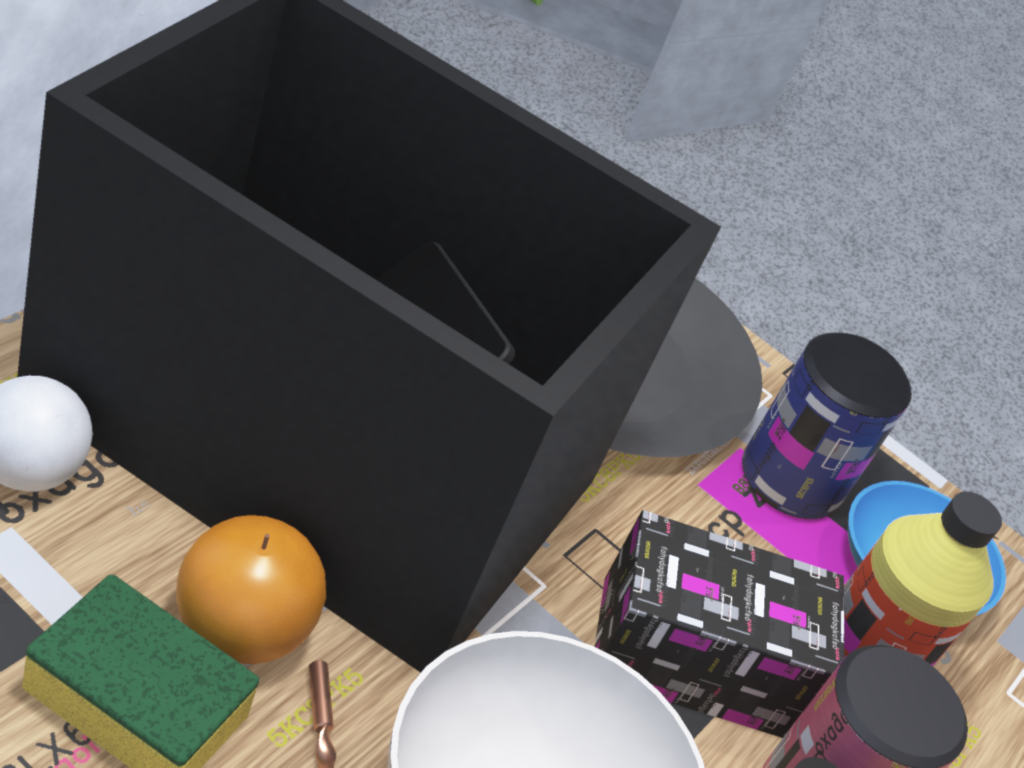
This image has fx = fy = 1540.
From the viewpoint of this photo, the can near (826, 425) is 96.8 cm away.
From where the picture was taken, pixel (147, 138) is about 75.8 cm away.
A string stretched from the ball near (41, 433) to the can near (826, 425) would measure 47.1 cm.
Taking depth into account, the bottle near (923, 580) and the box near (722, 623) are 11.5 cm apart.
From where the picture was taken, the box near (722, 623) is about 85.3 cm away.
The ball near (41, 433) is at a depth of 82.2 cm.
Of pixel (805, 321) and the bottle near (923, 580), the one nearer the lens is the bottle near (923, 580).
Measured from the camera, pixel (1011, 279) is 290.9 cm away.
